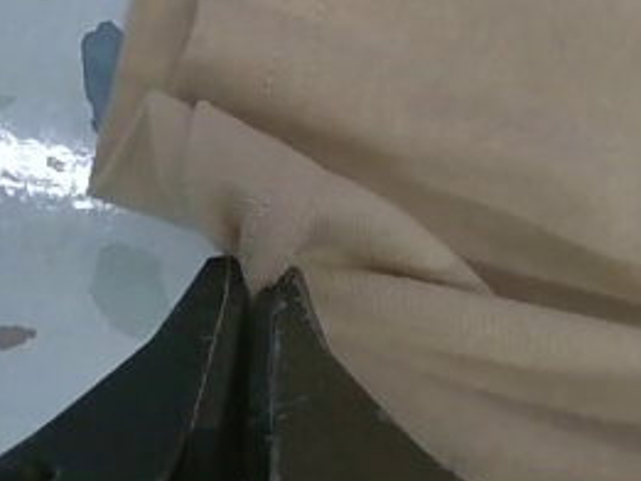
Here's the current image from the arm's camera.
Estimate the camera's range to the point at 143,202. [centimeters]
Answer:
I'd estimate 18.3 centimeters.
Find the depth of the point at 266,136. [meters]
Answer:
It's about 0.175 meters away.
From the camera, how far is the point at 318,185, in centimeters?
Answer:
17.2 centimeters or so.
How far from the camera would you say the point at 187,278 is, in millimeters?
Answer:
The depth is 189 millimeters.
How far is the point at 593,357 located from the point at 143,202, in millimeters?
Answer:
The distance is about 92 millimeters.
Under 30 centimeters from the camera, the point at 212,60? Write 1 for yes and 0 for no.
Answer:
1
